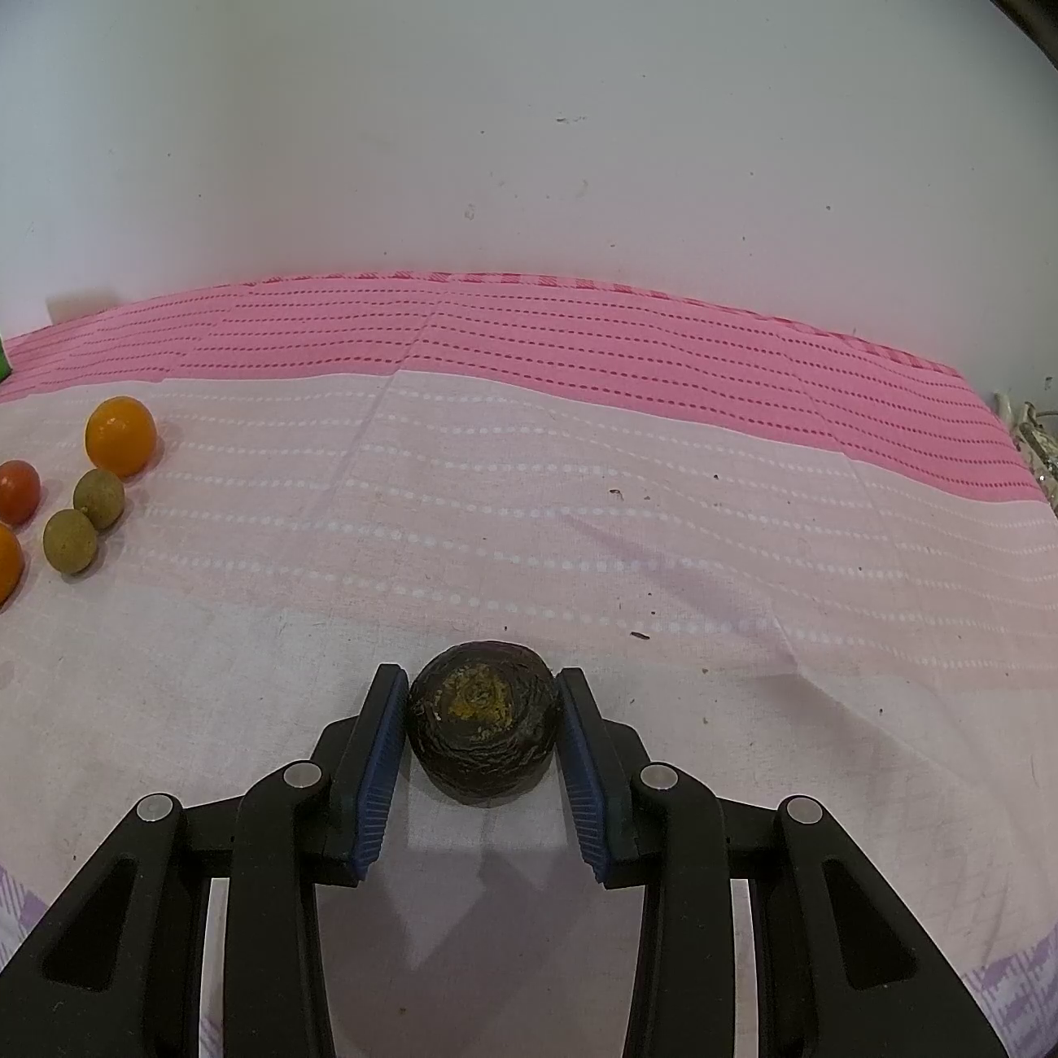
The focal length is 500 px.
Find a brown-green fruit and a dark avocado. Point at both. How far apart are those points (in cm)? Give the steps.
Brown-green fruit: pixel (101, 497), depth ≈ 15.1 cm
Dark avocado: pixel (481, 706), depth ≈ 10.4 cm
Difference across the image ≈ 15.5 cm
Depth difference = 15.1 − 10.4 = 4.7 cm
Distance = √(difference across the image² + depth difference²) = √(15.5² + 4.7²) = 16.2 cm
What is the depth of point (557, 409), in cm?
21.0
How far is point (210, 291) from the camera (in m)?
0.32
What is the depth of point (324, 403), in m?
0.21
